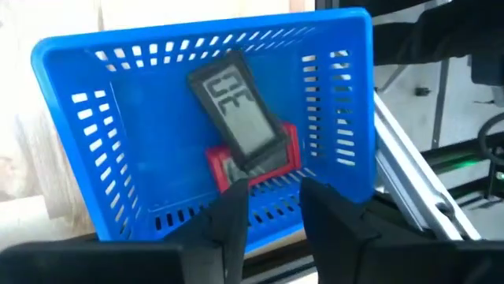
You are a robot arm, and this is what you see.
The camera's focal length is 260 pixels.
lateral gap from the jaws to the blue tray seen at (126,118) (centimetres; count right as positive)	-8.8
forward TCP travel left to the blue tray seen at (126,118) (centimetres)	5.5
